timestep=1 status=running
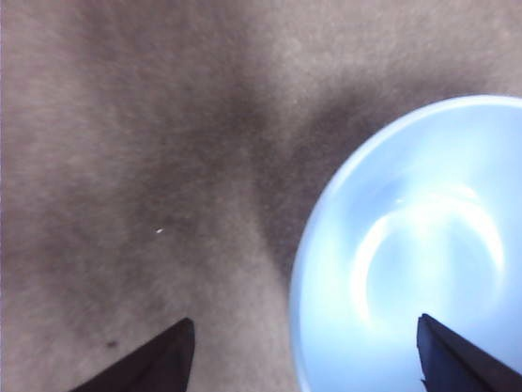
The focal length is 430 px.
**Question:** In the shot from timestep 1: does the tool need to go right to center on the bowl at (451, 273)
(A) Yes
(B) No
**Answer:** A

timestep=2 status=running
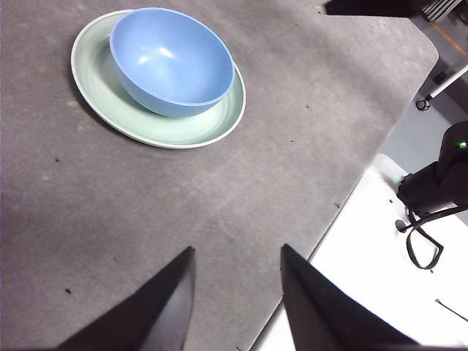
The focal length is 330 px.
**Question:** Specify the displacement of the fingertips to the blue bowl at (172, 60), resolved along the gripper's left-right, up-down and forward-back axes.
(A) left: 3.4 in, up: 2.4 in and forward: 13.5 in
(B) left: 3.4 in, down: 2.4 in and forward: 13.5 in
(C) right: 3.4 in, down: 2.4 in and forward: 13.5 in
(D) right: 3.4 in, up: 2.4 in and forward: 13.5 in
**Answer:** A

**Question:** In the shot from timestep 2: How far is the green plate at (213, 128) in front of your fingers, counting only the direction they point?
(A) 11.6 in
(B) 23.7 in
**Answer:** A

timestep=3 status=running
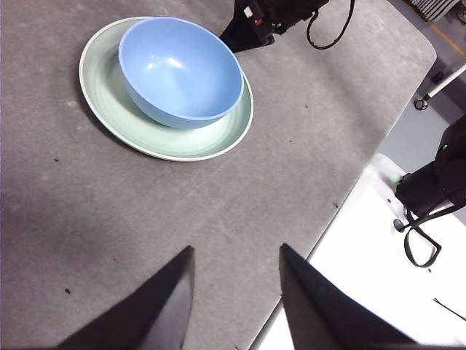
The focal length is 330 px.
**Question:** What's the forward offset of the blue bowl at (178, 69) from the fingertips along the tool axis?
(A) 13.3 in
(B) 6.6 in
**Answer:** A

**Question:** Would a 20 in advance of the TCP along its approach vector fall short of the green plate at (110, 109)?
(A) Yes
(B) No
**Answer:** B

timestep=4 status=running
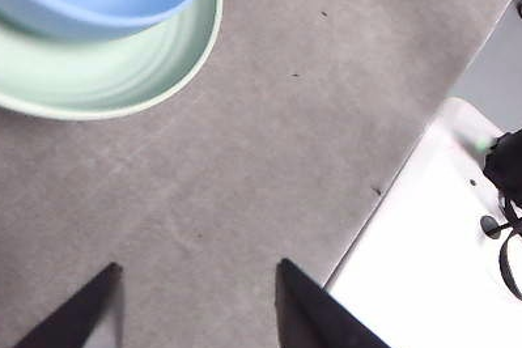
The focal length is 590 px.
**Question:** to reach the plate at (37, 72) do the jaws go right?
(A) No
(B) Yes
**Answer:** A

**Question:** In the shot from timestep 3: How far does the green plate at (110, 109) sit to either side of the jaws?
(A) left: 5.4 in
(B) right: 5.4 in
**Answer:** A

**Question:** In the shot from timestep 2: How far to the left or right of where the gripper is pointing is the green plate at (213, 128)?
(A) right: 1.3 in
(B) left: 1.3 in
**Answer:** B

